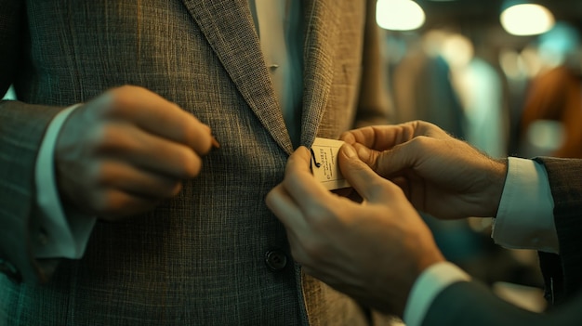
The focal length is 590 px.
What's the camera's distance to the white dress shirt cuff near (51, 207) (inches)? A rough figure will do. Looks like 19 inches.
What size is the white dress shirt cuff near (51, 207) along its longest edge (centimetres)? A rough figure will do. 12 centimetres or so.
